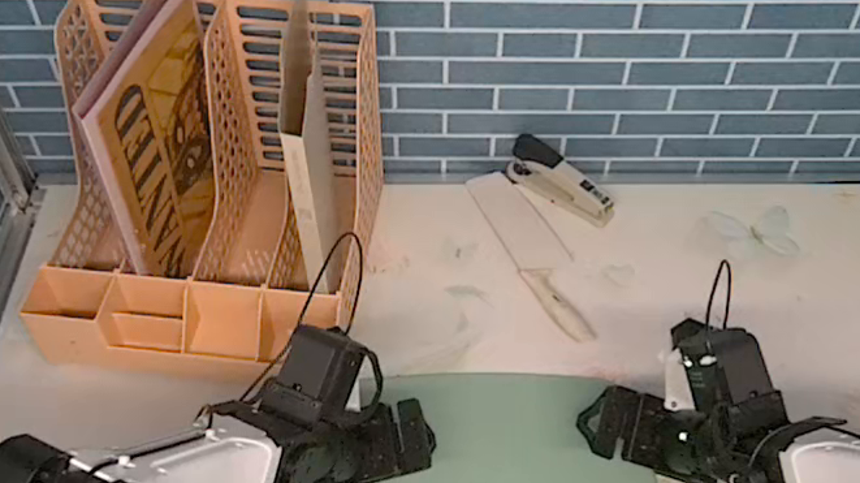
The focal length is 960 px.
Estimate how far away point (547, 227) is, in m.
1.189
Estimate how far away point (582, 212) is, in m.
1.196
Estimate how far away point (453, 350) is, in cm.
107.1
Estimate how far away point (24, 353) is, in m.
1.064
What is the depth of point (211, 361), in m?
1.019
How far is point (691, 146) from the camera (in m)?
1.240
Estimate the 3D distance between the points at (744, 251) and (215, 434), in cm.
75.9
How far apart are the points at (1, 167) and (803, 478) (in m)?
1.021
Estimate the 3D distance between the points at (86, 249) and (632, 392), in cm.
64.5
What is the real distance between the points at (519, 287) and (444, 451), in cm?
23.5
